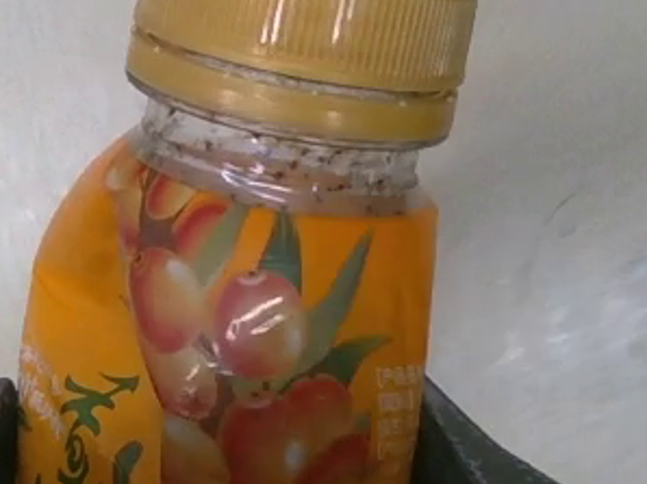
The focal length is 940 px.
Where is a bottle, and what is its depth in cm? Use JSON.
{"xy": [233, 270], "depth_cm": 10.0}
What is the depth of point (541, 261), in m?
0.229
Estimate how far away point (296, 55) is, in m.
0.097
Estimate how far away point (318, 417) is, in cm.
10.2
